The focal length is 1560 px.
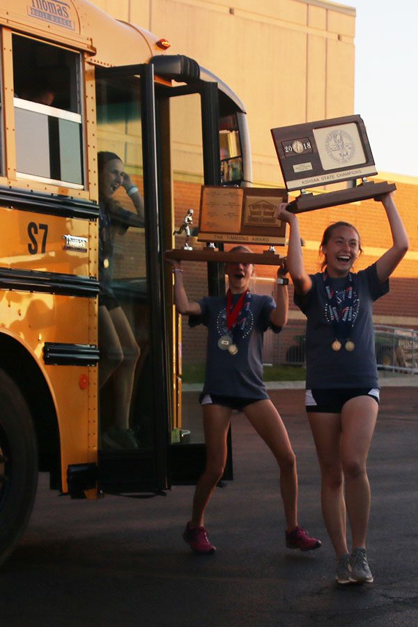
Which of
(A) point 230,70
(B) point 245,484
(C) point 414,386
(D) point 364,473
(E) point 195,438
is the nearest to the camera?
(D) point 364,473

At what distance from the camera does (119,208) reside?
8945mm

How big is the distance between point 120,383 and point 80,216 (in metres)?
1.05

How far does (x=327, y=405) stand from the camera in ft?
26.5

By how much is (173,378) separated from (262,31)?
42.8 m

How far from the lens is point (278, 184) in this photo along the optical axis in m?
48.1

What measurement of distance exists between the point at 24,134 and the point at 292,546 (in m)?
2.88

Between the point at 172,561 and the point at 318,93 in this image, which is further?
the point at 318,93

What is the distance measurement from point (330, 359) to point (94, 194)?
1.62m

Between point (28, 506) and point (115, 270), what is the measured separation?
163 centimetres

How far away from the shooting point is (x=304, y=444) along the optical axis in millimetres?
18639

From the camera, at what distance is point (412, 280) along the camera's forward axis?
176 feet

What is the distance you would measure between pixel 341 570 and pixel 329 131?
7.67 feet

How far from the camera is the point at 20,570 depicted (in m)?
8.19

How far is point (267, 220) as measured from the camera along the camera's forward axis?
8.80m

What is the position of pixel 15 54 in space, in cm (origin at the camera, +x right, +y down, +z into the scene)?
(-100, -134, 804)

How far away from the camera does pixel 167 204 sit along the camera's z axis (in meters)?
9.51

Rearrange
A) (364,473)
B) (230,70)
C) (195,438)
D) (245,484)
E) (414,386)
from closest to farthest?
(364,473), (195,438), (245,484), (414,386), (230,70)

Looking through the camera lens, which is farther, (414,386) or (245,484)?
(414,386)

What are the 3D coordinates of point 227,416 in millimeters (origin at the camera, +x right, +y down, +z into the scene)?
(106, 589, 8917)

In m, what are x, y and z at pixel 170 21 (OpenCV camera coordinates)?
(-1.19, -8.94, 47.72)

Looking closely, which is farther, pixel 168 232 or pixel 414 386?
pixel 414 386

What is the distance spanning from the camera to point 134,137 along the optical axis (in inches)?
354
